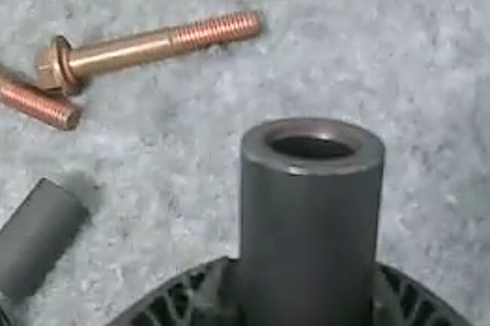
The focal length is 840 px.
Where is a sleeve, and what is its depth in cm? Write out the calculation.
Pixel: (309, 242)
Endpoints: (238, 259), (377, 266)
Span in the image = sqrt((377 - 238)**2 + (266 - 259)**2) = 139 px
Actual span ~ 2.0 cm
Depth = focal length * actual span / span in the image = 840 * 2.0 / 139 = 12.1 cm
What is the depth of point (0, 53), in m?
0.306
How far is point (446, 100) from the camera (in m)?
0.264
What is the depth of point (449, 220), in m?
0.247
